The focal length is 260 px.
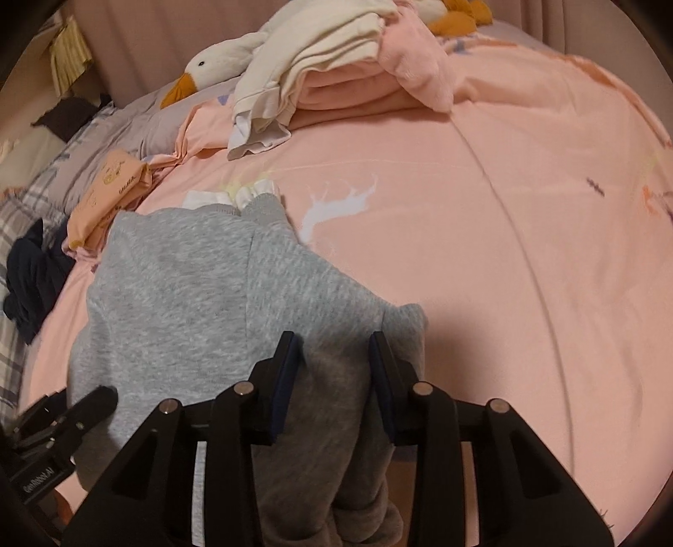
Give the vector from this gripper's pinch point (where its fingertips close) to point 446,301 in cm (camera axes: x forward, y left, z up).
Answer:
(0.2, -5.8, 2.3)

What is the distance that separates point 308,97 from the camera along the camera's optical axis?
0.247 m

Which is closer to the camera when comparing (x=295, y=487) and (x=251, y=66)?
(x=295, y=487)

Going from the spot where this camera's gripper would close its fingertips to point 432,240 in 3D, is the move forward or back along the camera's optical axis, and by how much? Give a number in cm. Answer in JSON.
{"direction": "forward", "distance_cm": 2.6}

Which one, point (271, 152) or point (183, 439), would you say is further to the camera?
point (271, 152)

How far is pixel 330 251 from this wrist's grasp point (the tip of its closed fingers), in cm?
6.4

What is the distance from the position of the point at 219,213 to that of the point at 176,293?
2.16 inches

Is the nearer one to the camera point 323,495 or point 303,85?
point 323,495

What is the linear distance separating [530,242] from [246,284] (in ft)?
0.577

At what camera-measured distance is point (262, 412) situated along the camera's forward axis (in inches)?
2.69

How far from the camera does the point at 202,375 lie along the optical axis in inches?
4.15

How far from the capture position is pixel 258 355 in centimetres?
11.0

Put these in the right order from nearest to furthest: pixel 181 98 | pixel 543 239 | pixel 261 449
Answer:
pixel 261 449 < pixel 543 239 < pixel 181 98

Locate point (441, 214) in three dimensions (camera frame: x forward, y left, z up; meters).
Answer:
(0.164, -0.071, 0.042)

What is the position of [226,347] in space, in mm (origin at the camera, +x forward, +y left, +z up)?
(113, 53, -34)

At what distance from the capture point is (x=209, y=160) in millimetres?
306

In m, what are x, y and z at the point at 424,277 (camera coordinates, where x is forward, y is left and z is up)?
(0.142, -0.049, -0.001)

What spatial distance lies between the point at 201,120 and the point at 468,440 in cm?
45.8

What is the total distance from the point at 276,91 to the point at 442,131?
0.598 feet

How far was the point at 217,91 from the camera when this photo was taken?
0.338 m

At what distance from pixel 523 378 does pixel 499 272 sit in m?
0.064

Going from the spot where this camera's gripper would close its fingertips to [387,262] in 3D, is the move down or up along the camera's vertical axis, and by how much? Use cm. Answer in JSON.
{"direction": "up", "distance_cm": 4.5}

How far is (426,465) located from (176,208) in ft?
0.656

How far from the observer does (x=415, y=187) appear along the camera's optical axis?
18.4 cm

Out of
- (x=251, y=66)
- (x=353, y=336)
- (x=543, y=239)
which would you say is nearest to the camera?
(x=353, y=336)

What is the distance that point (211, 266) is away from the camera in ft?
0.417

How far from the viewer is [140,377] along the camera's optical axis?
10.3cm
